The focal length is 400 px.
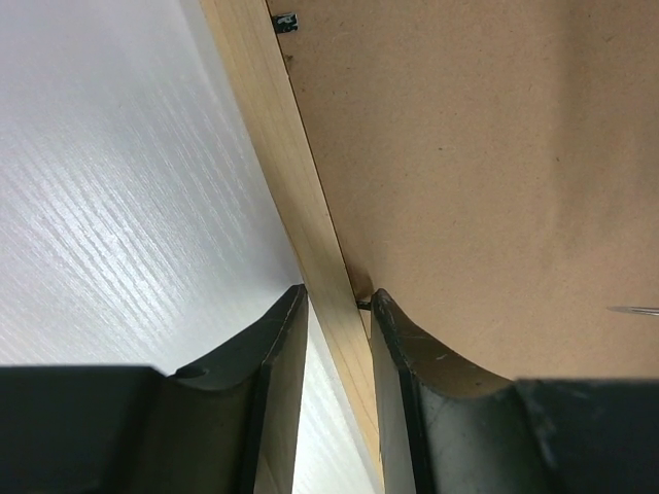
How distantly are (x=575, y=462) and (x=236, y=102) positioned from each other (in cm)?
11.4

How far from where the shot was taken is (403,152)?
0.429 ft

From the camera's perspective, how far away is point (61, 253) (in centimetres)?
12.8

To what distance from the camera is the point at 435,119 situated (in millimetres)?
128

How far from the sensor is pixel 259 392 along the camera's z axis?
64mm

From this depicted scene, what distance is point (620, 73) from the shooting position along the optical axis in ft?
0.446

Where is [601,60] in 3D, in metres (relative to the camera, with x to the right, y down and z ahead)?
(0.089, -0.062, 0.132)

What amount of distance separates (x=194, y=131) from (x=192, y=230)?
1.28 inches

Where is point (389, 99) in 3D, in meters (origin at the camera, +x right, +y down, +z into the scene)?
(0.017, -0.045, 0.122)

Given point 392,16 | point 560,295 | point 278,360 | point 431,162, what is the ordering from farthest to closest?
point 560,295 → point 431,162 → point 392,16 → point 278,360

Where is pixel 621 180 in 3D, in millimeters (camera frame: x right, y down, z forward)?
(114, -27, 158)

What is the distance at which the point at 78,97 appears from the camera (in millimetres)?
109

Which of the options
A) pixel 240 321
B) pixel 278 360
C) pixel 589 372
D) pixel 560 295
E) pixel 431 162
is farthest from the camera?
pixel 589 372

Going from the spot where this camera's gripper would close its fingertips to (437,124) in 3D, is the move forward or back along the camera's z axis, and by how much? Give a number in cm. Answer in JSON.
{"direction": "back", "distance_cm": 2.0}

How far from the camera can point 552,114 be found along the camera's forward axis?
13.7cm

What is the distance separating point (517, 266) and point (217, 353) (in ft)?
0.424

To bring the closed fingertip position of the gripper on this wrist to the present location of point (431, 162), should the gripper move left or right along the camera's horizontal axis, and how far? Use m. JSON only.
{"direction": "right", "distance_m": 0.032}

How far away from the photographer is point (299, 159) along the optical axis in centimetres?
12.1

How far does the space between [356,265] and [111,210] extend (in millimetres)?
83

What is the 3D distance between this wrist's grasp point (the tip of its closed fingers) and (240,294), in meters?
0.036

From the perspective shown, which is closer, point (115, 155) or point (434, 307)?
point (115, 155)

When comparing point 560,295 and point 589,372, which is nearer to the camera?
point 560,295

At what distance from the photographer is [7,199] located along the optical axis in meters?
0.117

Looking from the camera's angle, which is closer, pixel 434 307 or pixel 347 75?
pixel 347 75

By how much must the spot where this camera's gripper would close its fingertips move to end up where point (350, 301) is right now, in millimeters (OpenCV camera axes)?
(5, 1, 1)

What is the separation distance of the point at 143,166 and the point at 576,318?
194mm
